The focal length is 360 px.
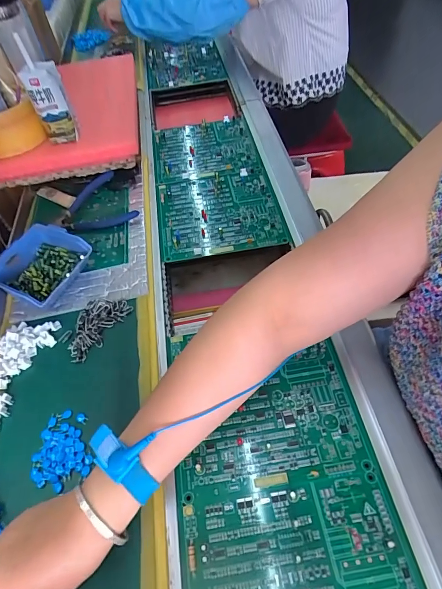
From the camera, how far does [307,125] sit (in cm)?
103.6

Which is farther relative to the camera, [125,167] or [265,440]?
[125,167]

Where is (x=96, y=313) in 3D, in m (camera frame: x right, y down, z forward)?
(-0.153, 0.024, 0.443)

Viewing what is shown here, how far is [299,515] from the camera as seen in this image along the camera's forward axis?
1.047 feet

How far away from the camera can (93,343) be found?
425 millimetres

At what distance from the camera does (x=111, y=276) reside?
0.48 m

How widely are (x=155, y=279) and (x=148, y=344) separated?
0.327 ft

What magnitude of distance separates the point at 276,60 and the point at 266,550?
3.431 ft

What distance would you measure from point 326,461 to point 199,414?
14.2cm

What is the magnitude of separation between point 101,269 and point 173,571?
34.7 cm

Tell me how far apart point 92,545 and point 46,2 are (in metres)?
1.42

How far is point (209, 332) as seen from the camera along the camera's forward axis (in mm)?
315

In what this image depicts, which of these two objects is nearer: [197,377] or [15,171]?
[197,377]

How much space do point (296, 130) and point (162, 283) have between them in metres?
0.77

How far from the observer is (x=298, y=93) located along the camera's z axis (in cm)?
96.4

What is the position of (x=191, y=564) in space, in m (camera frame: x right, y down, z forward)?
(-0.025, 0.227, 0.302)

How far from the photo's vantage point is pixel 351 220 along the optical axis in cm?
29.6

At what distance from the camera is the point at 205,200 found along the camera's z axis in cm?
58.6

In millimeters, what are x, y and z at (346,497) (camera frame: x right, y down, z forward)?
(113, 183, 325)

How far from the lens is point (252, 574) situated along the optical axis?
298mm

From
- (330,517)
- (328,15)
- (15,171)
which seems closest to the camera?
(330,517)

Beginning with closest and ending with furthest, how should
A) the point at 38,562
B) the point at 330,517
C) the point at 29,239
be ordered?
the point at 38,562 < the point at 330,517 < the point at 29,239

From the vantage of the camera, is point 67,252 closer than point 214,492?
No
